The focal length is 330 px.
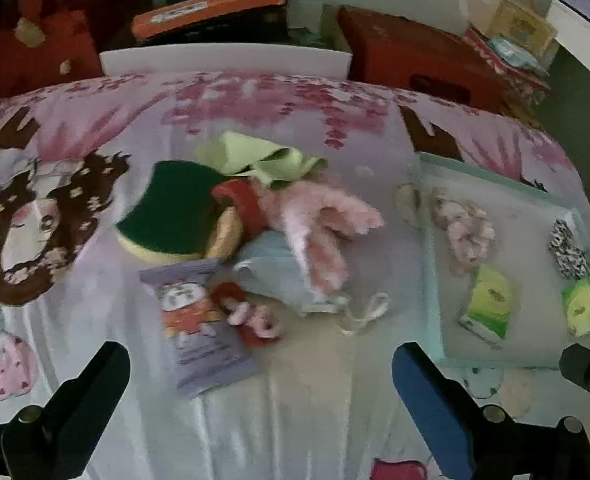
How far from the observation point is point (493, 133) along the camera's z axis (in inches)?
18.02

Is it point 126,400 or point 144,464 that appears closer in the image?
point 144,464

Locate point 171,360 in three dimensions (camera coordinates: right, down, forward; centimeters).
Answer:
(-9.0, 8.9, 21.8)

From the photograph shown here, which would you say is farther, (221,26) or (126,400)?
(221,26)

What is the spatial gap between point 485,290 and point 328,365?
0.162 meters

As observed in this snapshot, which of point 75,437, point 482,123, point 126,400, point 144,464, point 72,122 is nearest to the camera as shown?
point 75,437

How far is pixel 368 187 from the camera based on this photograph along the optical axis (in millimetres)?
345

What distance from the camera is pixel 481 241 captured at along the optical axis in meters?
0.301

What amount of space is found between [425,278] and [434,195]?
0.341 feet

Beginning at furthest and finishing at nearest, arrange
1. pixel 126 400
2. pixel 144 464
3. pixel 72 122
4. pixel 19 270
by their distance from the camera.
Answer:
pixel 72 122, pixel 19 270, pixel 126 400, pixel 144 464

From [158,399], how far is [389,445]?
17.7 cm

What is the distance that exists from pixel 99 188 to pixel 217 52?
0.944 feet

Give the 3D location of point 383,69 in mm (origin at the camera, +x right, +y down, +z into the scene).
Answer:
(164, -303, 515)

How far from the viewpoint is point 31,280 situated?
0.228 metres

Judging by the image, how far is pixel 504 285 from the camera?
270 mm

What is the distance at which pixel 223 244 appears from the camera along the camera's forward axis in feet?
0.782

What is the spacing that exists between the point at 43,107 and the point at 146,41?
191mm

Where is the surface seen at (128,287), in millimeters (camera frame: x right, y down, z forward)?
(-137, 39, 244)

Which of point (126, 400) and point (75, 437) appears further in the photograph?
point (126, 400)

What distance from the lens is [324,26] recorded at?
0.645 metres

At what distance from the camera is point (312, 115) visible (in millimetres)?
401

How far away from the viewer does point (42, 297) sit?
22.3 cm

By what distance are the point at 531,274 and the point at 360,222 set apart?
9.36 inches
